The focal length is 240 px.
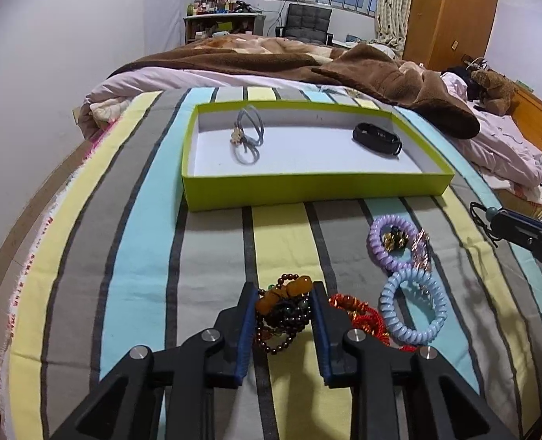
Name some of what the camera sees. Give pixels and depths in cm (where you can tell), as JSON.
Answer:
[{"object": "brown blanket", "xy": [364, 70], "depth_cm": 62.8}, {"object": "purple coil tie", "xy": [380, 247]}, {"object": "black wristband", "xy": [378, 139]}, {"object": "red knotted bracelet", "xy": [361, 312]}, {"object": "grey hair tie", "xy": [248, 137]}, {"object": "lime-green box", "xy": [313, 188], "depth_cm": 18.8}]

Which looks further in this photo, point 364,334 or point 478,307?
point 478,307

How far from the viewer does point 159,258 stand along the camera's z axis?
0.153m

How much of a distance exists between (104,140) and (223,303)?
273 millimetres

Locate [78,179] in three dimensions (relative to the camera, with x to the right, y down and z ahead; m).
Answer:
(-0.209, -0.045, 0.199)

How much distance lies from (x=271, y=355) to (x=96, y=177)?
0.773 feet

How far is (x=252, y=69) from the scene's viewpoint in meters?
0.643

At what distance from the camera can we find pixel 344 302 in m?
0.139

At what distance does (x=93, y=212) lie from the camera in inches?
6.81

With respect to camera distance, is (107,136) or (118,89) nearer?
(107,136)

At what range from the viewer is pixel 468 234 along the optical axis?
0.195 meters

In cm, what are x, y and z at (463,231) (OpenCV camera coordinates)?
(20.5, 1.0, 19.8)

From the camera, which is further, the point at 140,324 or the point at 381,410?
the point at 140,324

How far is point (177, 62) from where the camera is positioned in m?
0.549

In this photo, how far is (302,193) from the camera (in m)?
0.192

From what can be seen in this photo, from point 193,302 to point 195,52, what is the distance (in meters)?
0.803

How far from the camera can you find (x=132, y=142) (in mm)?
251

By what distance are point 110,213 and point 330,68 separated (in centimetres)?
72.0
